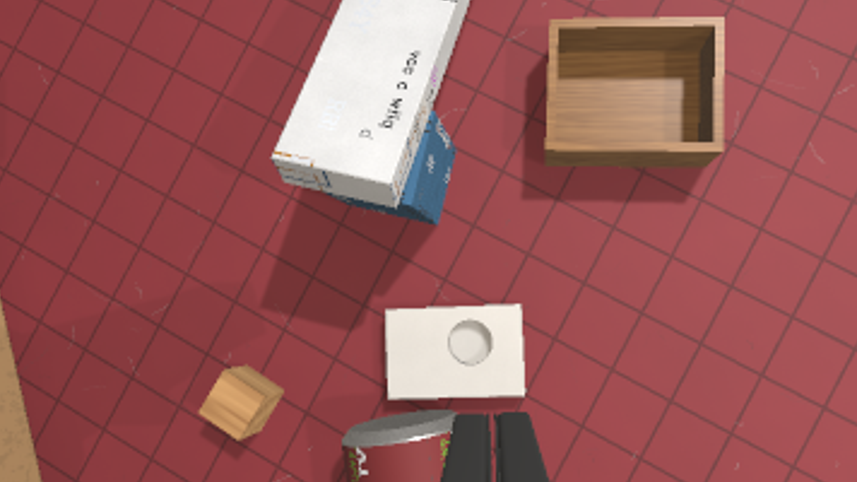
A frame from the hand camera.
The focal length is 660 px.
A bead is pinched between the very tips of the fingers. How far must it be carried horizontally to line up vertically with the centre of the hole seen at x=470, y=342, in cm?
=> 2.8 cm
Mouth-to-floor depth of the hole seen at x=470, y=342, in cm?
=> 0.8 cm
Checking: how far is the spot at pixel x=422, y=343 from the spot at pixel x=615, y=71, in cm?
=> 15.3 cm
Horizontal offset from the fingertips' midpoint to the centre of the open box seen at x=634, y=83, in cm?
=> 13.3 cm
